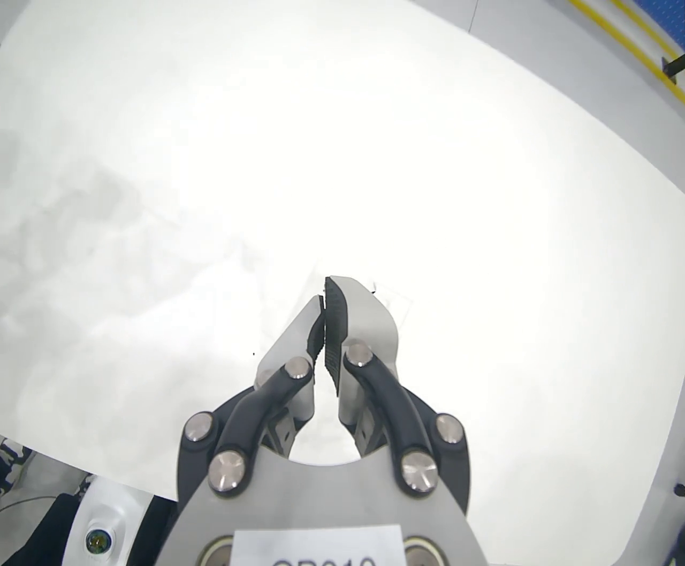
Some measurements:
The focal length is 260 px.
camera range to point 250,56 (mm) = 261
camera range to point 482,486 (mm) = 274
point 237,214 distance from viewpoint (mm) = 256
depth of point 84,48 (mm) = 233
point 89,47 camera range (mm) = 234
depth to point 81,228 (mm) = 229
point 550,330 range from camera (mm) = 302
